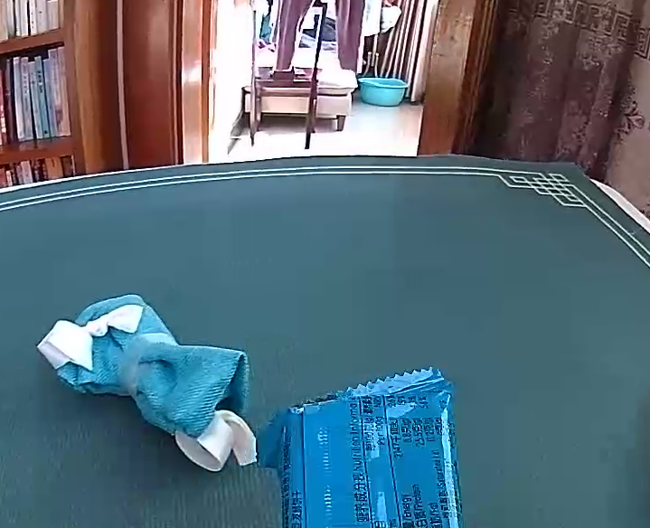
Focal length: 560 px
**Question:** Okay, how far behind pixel <494, 522> does pixel <193, 67> sit (cm)?
**Answer:** About 121.2 centimetres

**Question:** Okay, how far behind pixel <557, 471> does pixel <332, 38> sit (cm)?
**Answer:** About 259.8 centimetres

**Question:** Okay, how far behind pixel <162, 360> does pixel <47, 151> sit (cm)?
**Answer:** About 90.7 centimetres

**Question:** Where along the depth axis is pixel <606, 481>, counting from the camera (cm)?
**Answer:** About 22.1 centimetres

